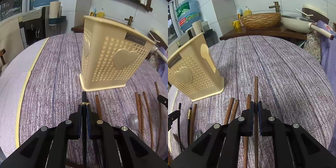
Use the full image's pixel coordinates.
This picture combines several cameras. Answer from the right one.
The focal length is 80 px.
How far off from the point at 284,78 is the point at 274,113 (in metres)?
0.095

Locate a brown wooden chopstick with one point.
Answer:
(255,87)

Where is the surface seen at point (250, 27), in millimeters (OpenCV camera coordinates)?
(-22, -489, 565)

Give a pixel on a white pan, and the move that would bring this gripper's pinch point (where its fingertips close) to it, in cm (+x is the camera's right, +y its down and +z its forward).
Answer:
(297, 23), offset (28.7, -44.2, 22.0)

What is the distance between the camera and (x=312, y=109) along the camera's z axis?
13.1 cm

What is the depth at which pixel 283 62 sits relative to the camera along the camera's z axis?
24.0cm

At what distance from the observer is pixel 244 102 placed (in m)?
0.179

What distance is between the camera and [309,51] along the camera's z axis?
1.482 ft

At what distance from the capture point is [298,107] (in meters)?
0.144

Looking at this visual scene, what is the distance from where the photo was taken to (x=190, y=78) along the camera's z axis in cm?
14.4

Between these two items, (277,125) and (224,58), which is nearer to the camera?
(277,125)

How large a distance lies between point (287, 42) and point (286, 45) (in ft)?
0.114

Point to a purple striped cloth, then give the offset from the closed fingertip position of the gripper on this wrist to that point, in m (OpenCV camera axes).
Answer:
(281, 77), offset (0.071, -0.052, 0.071)

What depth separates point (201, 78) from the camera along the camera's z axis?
156 millimetres

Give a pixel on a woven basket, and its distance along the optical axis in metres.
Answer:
(260, 20), 0.467 metres

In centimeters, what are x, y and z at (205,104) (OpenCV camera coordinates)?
(-13.4, 5.9, 19.2)

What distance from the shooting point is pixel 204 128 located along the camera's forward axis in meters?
0.149

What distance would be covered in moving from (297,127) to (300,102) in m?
0.116

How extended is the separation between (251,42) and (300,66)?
0.279m

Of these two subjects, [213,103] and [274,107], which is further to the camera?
[213,103]

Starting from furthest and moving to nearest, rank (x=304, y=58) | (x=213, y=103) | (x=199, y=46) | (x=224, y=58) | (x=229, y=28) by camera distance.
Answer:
(x=229, y=28), (x=224, y=58), (x=304, y=58), (x=213, y=103), (x=199, y=46)
